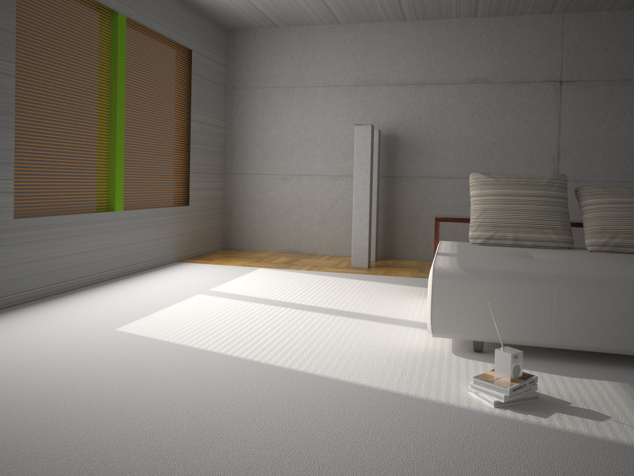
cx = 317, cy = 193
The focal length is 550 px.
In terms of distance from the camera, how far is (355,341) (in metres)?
3.46

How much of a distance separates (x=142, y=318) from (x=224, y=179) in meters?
4.12

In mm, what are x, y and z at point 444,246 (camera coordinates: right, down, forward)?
(998, 409, 4293)

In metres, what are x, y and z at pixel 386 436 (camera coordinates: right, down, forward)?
(0.28, 0.96, 2.17)

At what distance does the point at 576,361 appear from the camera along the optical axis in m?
3.17

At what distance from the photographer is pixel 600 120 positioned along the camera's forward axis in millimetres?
6652

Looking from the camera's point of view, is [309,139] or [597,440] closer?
[597,440]

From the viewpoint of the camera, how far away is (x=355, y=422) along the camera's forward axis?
2288 mm

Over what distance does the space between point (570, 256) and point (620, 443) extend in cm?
189

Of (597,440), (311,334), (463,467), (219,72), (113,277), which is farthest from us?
(219,72)

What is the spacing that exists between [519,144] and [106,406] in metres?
5.89

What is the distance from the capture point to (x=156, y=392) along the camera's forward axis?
2555mm

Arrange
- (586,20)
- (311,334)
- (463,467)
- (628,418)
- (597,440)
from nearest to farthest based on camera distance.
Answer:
1. (463,467)
2. (597,440)
3. (628,418)
4. (311,334)
5. (586,20)

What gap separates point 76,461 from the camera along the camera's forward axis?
192 centimetres

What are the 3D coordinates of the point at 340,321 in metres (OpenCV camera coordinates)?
(0.17, 0.92, 3.93)

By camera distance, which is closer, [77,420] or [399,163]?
[77,420]

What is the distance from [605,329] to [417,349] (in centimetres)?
104

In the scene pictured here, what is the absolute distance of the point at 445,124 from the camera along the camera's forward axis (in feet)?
23.3

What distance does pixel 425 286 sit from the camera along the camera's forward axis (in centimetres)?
536

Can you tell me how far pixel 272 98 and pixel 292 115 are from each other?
0.39 meters

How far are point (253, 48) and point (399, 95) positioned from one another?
2190 millimetres

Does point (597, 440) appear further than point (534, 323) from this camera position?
No

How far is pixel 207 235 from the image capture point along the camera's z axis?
24.2ft
